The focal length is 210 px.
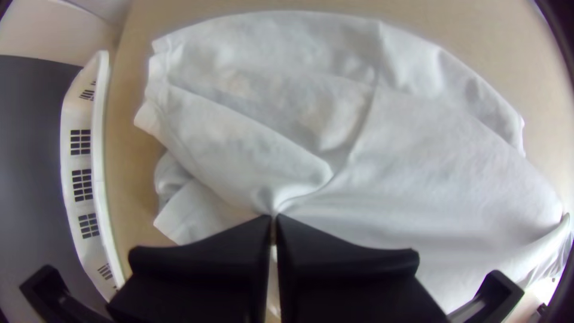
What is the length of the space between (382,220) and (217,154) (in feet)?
0.434

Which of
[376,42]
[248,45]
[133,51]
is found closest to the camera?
[376,42]

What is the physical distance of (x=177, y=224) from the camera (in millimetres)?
170

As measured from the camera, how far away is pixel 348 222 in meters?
0.140

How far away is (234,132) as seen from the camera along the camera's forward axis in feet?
0.487

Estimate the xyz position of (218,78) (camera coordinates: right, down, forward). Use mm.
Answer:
(-47, -76, 165)

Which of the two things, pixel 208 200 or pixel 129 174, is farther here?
pixel 129 174

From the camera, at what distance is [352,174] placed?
13.7 centimetres

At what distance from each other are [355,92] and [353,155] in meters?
0.046

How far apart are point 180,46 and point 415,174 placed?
0.250 meters

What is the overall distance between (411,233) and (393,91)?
0.110m

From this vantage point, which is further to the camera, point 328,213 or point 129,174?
point 129,174

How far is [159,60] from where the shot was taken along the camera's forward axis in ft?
0.599

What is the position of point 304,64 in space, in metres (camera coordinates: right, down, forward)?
(0.025, -0.080, 0.148)

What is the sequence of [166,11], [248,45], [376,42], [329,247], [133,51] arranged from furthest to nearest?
1. [133,51]
2. [166,11]
3. [248,45]
4. [376,42]
5. [329,247]

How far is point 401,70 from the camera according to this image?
0.400 feet

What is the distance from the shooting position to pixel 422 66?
11.7cm

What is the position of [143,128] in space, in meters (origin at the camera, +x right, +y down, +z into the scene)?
(-0.131, -0.038, 0.178)

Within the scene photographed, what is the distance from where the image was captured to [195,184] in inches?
6.51

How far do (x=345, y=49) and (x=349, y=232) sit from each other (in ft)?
0.461

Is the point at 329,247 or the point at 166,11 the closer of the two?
the point at 329,247

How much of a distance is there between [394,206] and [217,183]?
13.1 cm

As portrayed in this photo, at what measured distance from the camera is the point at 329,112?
140 mm
